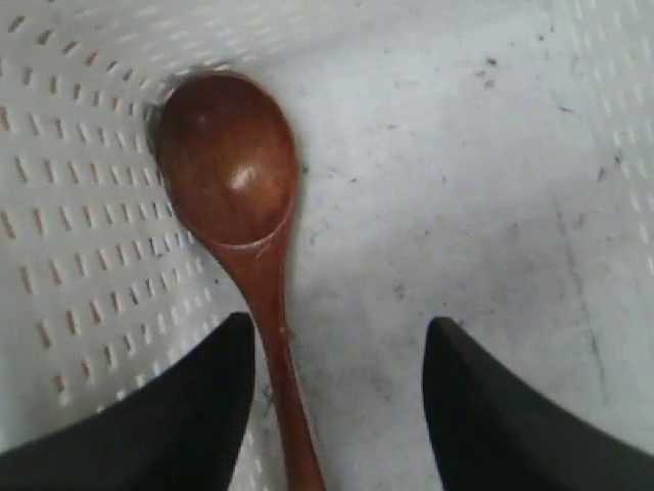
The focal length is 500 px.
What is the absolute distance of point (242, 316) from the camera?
11.3cm

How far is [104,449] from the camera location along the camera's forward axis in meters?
0.062

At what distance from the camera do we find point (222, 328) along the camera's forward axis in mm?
107

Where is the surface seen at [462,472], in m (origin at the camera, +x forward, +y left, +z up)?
(0.092, -0.025, -0.045)

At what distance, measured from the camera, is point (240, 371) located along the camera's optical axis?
10.4cm

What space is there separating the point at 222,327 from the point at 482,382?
0.175 ft

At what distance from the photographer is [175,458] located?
66 millimetres

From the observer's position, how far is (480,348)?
101 millimetres

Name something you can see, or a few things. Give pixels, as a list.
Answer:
- basket (82, 204)

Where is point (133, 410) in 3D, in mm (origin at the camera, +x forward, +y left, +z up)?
(75, 28, -27)

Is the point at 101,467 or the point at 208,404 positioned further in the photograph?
the point at 208,404

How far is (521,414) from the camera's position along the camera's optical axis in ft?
0.250

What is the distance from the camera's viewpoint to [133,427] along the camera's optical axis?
0.069 meters

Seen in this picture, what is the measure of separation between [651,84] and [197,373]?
0.476ft

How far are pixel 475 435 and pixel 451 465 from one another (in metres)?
0.018

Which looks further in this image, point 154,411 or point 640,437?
point 640,437

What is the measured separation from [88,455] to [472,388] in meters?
0.060

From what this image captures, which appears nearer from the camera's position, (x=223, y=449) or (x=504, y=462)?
(x=504, y=462)
